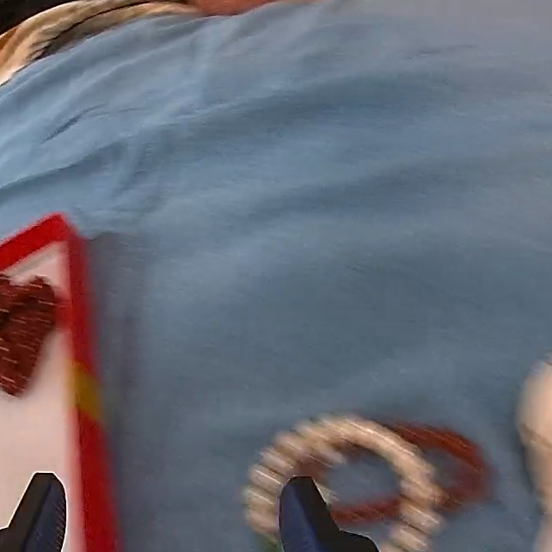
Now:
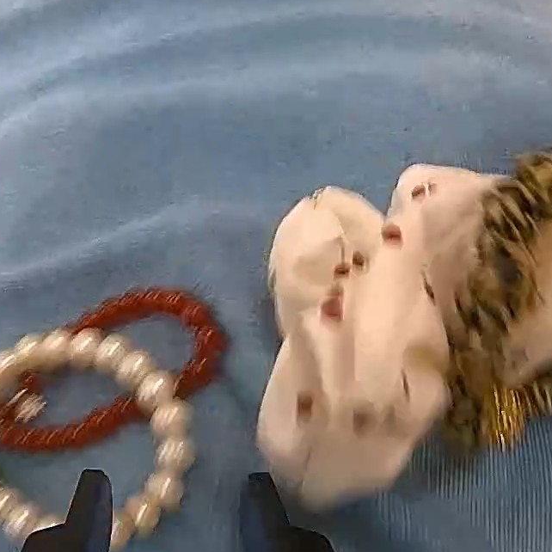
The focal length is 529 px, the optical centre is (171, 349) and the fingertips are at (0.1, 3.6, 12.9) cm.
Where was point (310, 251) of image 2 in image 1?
out of view
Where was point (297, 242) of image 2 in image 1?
[547, 404]
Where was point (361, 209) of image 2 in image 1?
out of view
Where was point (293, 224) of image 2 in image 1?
[539, 386]
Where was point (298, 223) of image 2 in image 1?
[544, 386]
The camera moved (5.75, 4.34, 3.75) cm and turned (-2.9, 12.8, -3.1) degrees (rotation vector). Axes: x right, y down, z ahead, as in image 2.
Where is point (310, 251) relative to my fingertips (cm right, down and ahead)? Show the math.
Match in image 1: out of view, so can't triangulate
Depth by eye ≈ 11.6 cm
Right of the camera ≈ 3.2 cm
Down from the camera ≈ -2.2 cm
From the fingertips = (right, down, depth) − fingertips = (3.2, -2.2, 11.6) − (0.1, 3.6, 12.9) = (3.1, -5.8, -1.3) cm
Between the fingers? no
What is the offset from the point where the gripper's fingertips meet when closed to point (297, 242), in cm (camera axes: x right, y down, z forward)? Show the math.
Match in image 1: (547, 404)
Lens distortion: too large to triangulate
Depth by eye ≈ 11.9 cm
Right of the camera = (x − centre x) × depth / focal length = (297 − 171) × 11.9 / 529 = 2.8 cm
Down from the camera = (y − centre y) × depth / focal length = (242 − 349) × 11.9 / 529 = -2.4 cm
From the fingertips = (right, down, depth) − fingertips = (2.8, -2.4, 11.9) − (0.1, 3.6, 12.9) = (2.7, -6.0, -1.0) cm
Between the fingers? no
